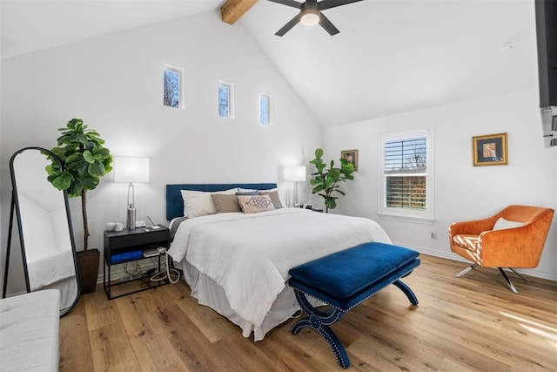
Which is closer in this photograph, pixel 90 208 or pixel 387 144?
pixel 90 208

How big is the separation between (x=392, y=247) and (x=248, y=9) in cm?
373

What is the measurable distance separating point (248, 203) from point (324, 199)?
8.27 feet

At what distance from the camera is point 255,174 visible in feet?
14.9

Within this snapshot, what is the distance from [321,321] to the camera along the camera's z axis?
5.99 feet

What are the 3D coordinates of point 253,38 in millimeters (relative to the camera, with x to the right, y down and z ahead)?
(-435, -2582, 4527)

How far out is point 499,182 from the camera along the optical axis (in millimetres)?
3430

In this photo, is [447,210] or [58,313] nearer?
[58,313]

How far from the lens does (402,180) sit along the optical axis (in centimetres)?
446

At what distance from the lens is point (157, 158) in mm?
3438

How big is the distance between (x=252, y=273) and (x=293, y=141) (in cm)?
364

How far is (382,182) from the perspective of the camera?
183 inches

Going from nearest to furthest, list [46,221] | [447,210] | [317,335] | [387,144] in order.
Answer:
[317,335] < [46,221] < [447,210] < [387,144]

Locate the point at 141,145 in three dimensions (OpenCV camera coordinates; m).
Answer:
(-1.76, -0.52, 3.30)

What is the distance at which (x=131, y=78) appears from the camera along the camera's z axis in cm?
324

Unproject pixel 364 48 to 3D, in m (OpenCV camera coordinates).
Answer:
(1.24, -1.99, 3.72)

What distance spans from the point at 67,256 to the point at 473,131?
512 centimetres

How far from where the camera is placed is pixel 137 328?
211 centimetres

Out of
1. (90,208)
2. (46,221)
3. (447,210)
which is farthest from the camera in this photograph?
(447,210)

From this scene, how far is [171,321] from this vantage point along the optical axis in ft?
7.20

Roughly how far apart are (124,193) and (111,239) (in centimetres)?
78

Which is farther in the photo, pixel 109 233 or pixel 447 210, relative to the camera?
pixel 447 210

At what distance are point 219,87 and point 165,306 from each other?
3.23 metres
